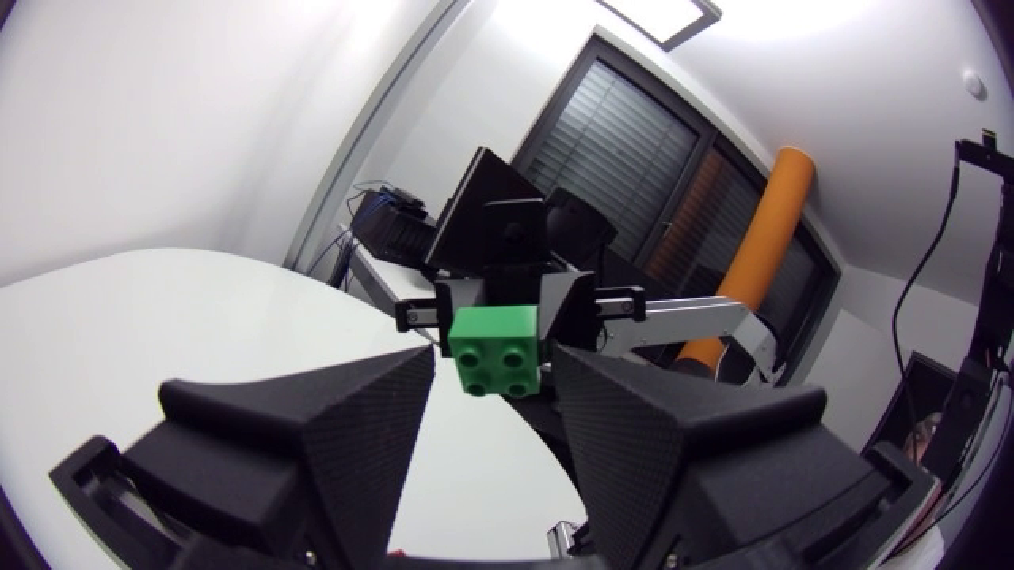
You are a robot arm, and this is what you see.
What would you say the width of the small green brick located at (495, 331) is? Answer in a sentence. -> I'd estimate 3.0 centimetres.
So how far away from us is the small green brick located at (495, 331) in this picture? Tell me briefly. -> Somewhere near 12.7 centimetres.
